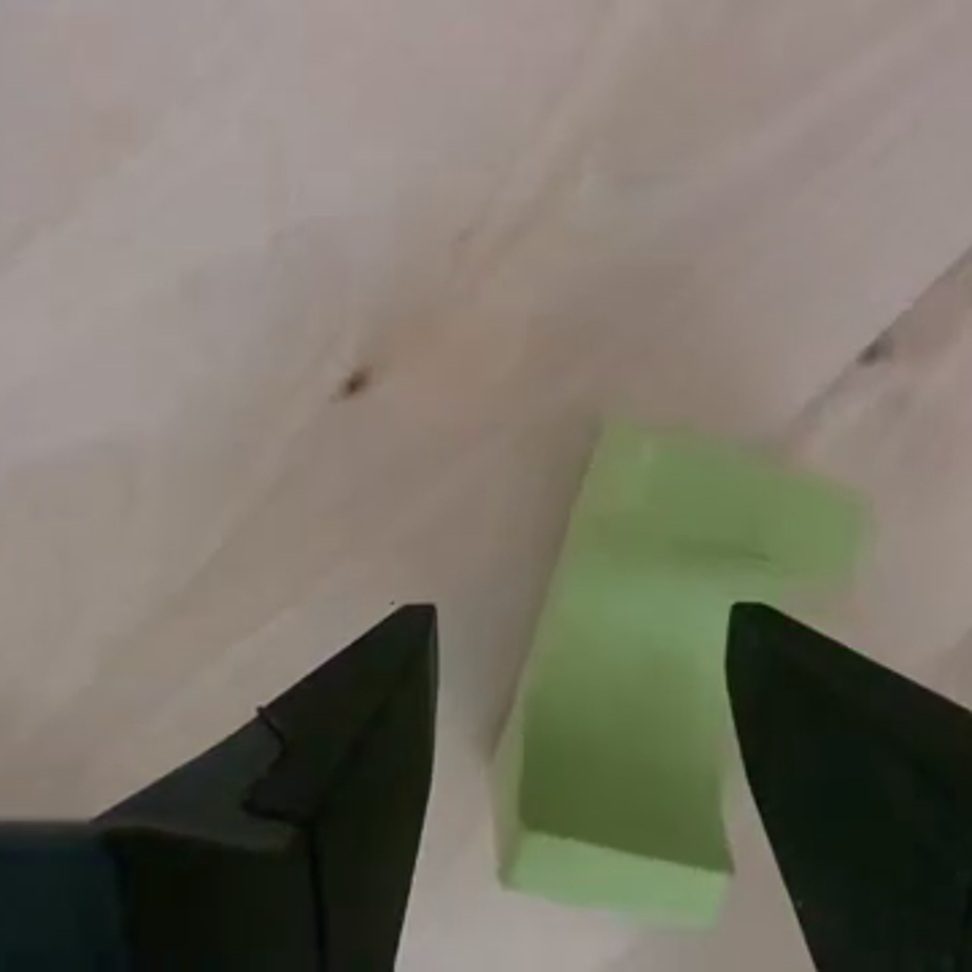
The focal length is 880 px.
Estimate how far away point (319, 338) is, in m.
0.12
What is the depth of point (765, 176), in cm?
12.4
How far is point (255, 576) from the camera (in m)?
0.13
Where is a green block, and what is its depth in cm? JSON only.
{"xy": [706, 530], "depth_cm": 12.9}
